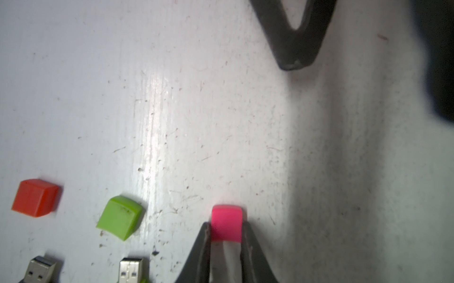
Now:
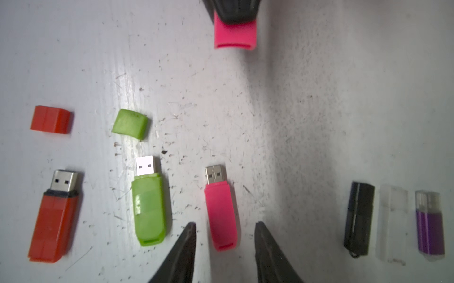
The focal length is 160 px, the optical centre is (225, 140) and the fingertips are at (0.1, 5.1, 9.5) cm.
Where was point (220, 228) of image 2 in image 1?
out of view
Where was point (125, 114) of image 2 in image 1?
[114, 207]
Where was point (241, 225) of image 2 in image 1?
out of view
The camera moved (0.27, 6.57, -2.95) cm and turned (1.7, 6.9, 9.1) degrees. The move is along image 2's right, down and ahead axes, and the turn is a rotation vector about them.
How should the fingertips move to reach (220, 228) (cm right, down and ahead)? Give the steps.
Match in image 1: out of view, so can't triangulate
Depth ≈ 11.2 cm
Right of the camera ≈ -0.4 cm
Down from the camera ≈ 5.8 cm
Offset = (right, down, depth) - fingertips = (-0.4, 5.8, 11.2) - (0.1, 5.1, 9.5) = (-0.5, 0.7, 1.7) cm
Between the fingers? maybe
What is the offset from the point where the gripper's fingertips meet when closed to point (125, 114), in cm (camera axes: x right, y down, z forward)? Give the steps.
Match in image 1: (114, 207)
Lens distortion: small
Without the rotation = (114, 207) rotated by (-1.7, -6.9, -9.1) degrees = (95, 240)
Shift in y = 240 - 114 = 126 px
Pixels from centre = 240 - 140 = 100 px
Depth = (focal length · move down - pixels from centre · move ahead) / shift = (160 · 6.57 - 100 · (-2.95)) / 126 = (1051.2 - (-295)) / 126 = 1346.2 / 126 = 10.7 cm
Right of the camera = (x - centre x) · depth / focal length = (125 - 225) · 10.7 / 160 = -6.7 cm
Down from the camera = (y - centre y) · depth / focal length = (114 - 140) · 10.7 / 160 = -1.7 cm
Offset = (right, down, depth) - fingertips = (-6.7, -1.7, 10.7) - (0.1, 5.1, 9.5) = (-6.8, -6.8, 1.2) cm
Between the fingers? no
